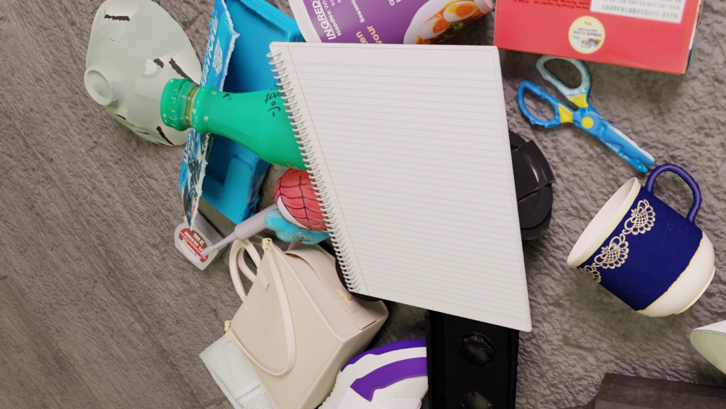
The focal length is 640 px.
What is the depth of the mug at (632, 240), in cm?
50.2
